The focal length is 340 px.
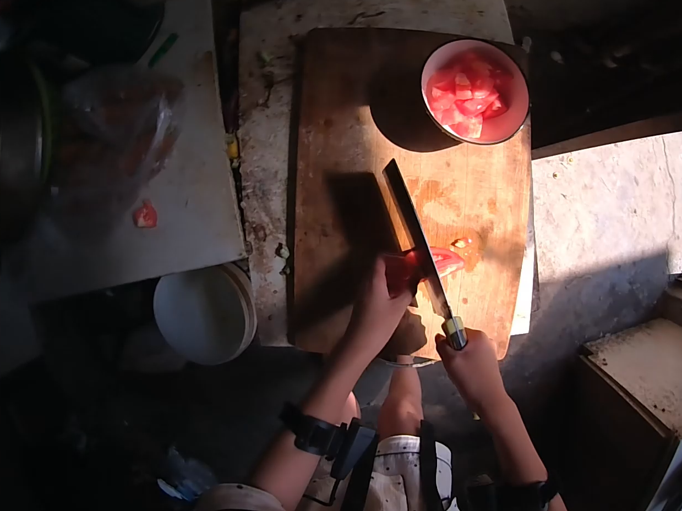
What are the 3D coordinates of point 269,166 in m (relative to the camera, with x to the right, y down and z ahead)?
(-0.105, -0.130, 0.476)

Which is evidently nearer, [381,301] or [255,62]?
[381,301]

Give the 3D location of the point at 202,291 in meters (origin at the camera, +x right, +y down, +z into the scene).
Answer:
(-0.557, 0.144, 1.279)

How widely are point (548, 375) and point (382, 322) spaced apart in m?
1.42

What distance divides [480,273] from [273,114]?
383 mm

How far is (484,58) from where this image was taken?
0.34 m

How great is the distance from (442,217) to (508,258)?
120 mm

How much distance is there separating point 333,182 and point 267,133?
0.13 meters

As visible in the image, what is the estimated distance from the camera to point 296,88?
0.45 meters

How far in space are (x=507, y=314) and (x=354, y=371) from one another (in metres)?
0.28

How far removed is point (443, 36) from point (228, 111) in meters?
0.35

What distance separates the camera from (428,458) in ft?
1.80

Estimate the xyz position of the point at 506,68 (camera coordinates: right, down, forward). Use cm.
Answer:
(20.8, -23.9, 34.5)

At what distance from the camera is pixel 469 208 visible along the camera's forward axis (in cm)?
44.7

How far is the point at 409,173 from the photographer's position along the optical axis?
44.4 centimetres

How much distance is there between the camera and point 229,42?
1.505ft

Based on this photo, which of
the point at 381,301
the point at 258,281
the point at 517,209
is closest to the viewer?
the point at 381,301

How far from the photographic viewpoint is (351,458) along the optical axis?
0.32m

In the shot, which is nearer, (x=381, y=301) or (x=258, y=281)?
(x=381, y=301)

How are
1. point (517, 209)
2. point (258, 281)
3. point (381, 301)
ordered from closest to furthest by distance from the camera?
point (381, 301) < point (517, 209) < point (258, 281)

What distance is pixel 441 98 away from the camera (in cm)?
37.1

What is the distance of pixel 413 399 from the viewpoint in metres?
0.79
